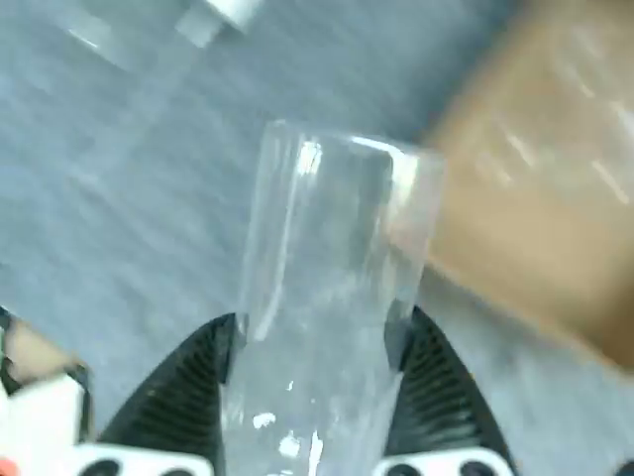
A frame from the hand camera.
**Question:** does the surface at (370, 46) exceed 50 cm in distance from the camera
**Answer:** No

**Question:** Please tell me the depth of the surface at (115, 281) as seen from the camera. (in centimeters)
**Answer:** Roughly 24.4 cm

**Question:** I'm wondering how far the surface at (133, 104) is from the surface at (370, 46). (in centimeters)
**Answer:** Roughly 12.0 cm

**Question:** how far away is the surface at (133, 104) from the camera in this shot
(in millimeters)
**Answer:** Roughly 223 mm

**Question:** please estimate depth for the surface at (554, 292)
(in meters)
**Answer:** Roughly 0.238 m

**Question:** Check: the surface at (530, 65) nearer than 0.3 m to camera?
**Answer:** Yes

